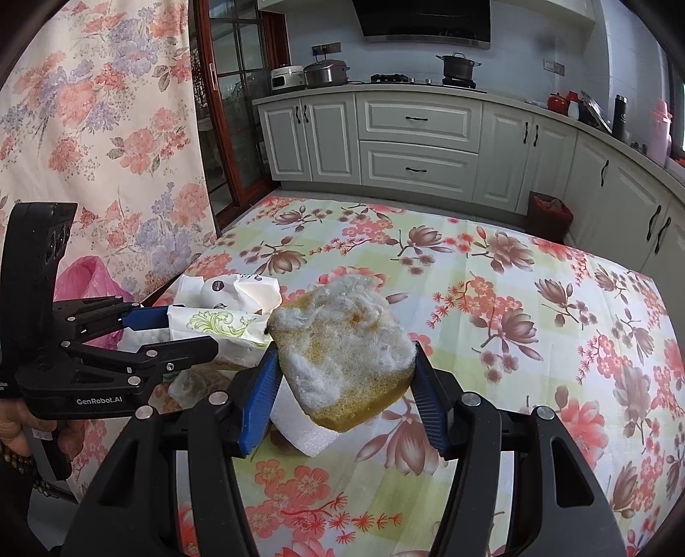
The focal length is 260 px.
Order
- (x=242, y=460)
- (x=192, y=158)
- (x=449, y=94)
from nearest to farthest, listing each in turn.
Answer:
(x=242, y=460)
(x=192, y=158)
(x=449, y=94)

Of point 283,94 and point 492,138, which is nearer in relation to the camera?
point 492,138

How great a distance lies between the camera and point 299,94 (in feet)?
4.580

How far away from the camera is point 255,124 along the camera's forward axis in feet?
6.105

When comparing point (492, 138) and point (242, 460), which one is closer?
point (242, 460)

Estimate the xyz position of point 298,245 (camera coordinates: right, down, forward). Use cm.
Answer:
(-6.4, -5.2, 36.3)

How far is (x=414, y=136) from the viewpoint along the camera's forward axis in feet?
4.396

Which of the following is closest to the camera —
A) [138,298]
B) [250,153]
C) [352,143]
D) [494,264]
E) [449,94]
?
[494,264]

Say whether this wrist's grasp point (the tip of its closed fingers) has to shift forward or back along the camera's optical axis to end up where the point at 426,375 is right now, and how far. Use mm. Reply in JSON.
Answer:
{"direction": "back", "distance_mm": 39}

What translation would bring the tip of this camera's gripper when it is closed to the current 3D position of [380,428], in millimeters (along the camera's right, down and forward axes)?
(27, 75, 51)

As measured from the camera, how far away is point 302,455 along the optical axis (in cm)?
16.9

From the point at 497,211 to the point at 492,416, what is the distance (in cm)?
171.7

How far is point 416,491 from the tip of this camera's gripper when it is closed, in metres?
0.123

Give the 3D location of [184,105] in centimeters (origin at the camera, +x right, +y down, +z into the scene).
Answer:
(-41.5, -46.1, 47.6)

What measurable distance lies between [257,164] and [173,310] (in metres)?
2.240

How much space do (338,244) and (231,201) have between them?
1.899m

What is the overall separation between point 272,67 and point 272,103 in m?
0.612

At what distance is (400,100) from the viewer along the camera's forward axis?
3.990ft

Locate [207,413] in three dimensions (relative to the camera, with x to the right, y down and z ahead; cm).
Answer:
(-4.2, 4.0, 6.6)

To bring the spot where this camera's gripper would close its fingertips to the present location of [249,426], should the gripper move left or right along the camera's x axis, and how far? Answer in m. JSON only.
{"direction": "left", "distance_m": 0.030}

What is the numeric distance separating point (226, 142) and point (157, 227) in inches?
57.43

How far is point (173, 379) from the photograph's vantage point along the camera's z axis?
200mm

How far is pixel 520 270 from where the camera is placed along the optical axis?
0.287m

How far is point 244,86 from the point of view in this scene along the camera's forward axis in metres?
1.589

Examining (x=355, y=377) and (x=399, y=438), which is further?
(x=399, y=438)

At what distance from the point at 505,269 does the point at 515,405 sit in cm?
18.1

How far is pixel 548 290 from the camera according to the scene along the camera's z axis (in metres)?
0.257
